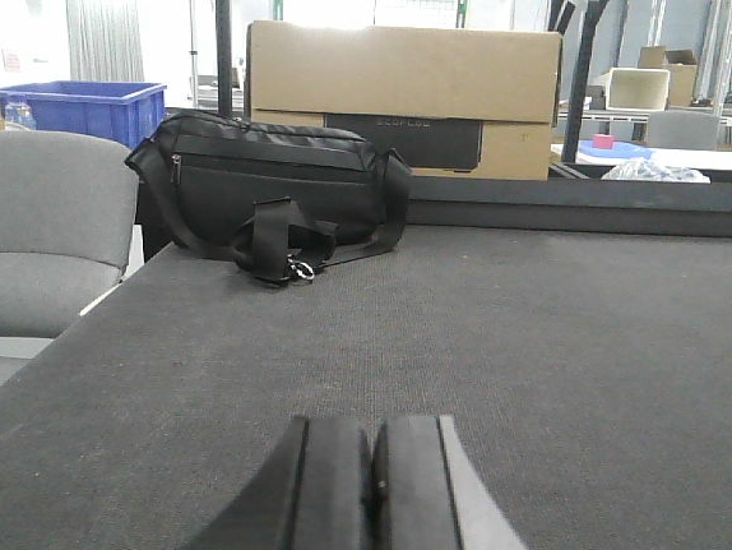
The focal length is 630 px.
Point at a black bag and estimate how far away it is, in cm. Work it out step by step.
Position in the image: (267, 192)
Opposite edges: (145, 185), (405, 220)
Apparent span = √((405 − 145)² + (220 − 185)²) = 262 px
Physical span ≈ 32.9 cm
Depth = focal length × physical span / apparent span = 630 × 32.9 / 262 = 79.1 cm
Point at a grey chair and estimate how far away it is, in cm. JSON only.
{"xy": [37, 218], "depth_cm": 120.3}
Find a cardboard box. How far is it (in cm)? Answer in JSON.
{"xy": [402, 88], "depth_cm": 91.7}
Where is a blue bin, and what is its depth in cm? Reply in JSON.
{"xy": [79, 110], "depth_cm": 147.1}
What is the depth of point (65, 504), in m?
0.338
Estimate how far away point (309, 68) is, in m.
0.914
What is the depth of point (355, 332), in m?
0.566
